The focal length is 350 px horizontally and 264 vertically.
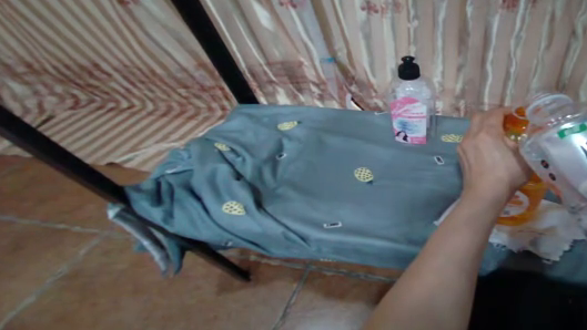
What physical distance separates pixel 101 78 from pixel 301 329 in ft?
4.856

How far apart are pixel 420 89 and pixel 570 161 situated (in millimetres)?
333

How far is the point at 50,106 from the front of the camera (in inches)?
83.05

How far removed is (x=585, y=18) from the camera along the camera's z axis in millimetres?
580

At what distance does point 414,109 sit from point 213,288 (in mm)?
792

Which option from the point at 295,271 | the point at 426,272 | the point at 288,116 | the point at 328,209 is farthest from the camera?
the point at 295,271

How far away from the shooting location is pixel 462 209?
0.282 meters

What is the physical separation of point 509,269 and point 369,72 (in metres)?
0.784

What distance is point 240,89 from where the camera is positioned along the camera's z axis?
2.499ft

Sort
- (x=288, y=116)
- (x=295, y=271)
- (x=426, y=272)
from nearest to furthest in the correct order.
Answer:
(x=426, y=272) < (x=288, y=116) < (x=295, y=271)

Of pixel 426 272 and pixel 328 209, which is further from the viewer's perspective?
pixel 328 209

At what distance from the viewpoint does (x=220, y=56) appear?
68.5 cm

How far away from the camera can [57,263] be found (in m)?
1.216

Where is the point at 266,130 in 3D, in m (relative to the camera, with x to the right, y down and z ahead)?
(-0.043, -0.081, 0.672)

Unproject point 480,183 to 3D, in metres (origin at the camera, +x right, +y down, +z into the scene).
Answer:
(0.163, 0.024, 0.287)

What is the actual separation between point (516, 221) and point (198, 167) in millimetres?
463

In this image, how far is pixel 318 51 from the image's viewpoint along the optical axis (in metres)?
1.046

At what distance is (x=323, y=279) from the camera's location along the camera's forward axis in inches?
35.58

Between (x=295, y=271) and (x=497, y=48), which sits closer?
(x=497, y=48)

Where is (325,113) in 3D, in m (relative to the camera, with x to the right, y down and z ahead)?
(0.061, -0.132, 0.701)

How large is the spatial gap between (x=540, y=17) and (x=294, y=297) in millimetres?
1016

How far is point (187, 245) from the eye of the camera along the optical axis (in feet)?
2.668

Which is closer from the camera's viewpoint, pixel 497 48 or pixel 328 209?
pixel 328 209
